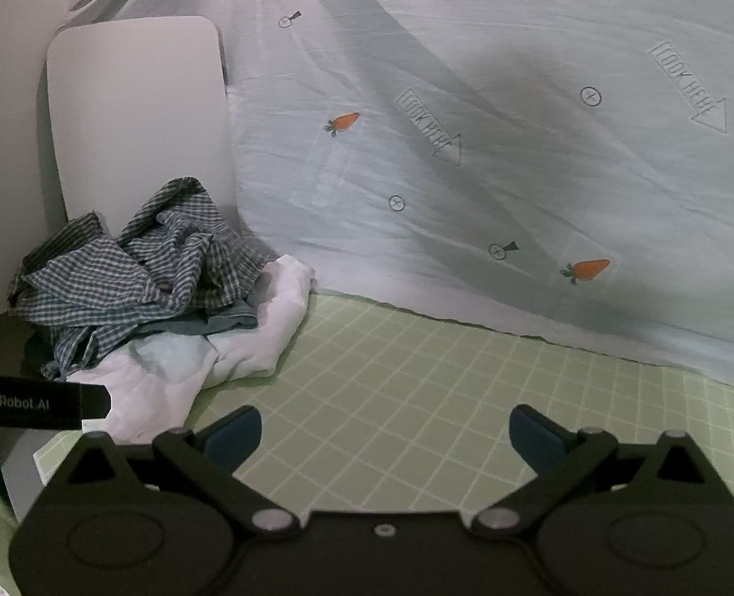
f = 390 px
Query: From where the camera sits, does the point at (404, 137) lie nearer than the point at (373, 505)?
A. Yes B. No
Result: B
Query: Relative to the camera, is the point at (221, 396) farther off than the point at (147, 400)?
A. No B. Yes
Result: B
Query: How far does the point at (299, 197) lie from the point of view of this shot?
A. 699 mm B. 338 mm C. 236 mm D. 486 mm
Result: A
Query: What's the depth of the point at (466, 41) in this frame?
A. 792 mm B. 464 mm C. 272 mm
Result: B
